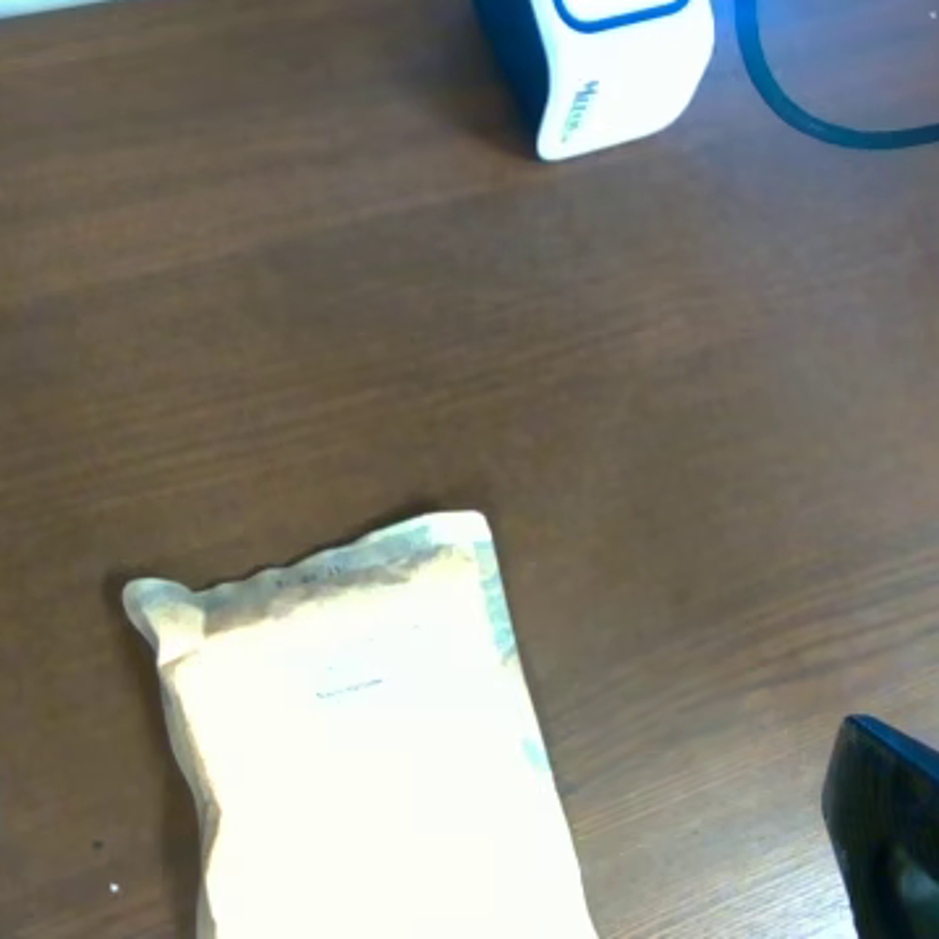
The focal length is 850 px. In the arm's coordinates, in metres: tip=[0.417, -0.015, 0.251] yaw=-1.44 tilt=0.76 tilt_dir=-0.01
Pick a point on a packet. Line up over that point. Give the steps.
Packet: pixel (349, 707)
Where the gripper would land: (325, 738)
Gap right in the picture ≈ 0.009 m
Gap up in the picture ≈ 0.011 m
Picture right, in the arm's axes = (cos(yaw), sin(yaw)) = (cos(-1.44), sin(-1.44)) = (0.130, -0.991)
Picture up, in the arm's axes = (-sin(yaw), cos(yaw)) = (0.991, 0.130)
Move = gap right · picture right + gap up · picture up = 0.009 · (0.130, -0.991) + 0.011 · (0.991, 0.130) = (0.012, -0.007) m
New position = tip + move = (0.417, -0.015) + (0.012, -0.007) = (0.429, -0.022) m
Length of the move = √(0.012² + (-0.007)²) = 0.014 m
Lined up before the move (within 0.02 m)? 0.014 < 0.02, so yes
